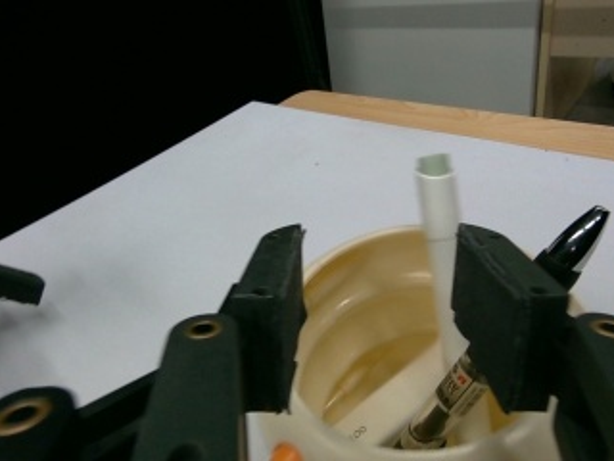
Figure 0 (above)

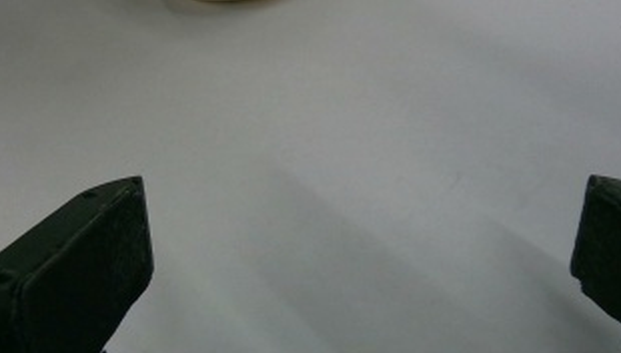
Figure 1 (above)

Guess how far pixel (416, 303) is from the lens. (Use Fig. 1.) 11.3cm
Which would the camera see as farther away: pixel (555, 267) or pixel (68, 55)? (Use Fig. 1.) pixel (68, 55)
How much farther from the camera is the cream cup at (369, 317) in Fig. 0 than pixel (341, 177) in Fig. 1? 3.7cm
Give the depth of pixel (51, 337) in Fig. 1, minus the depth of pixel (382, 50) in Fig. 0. -146.9cm
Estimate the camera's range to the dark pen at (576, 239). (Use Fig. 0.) 9.4cm
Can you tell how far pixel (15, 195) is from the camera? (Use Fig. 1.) 15.8cm
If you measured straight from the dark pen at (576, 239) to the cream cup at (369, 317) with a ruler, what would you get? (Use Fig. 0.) 9.4cm
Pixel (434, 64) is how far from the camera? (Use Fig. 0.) 144.0cm
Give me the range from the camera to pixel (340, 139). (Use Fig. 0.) 44.2cm
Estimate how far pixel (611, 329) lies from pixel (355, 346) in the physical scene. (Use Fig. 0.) 12.0cm
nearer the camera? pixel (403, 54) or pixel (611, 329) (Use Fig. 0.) pixel (611, 329)
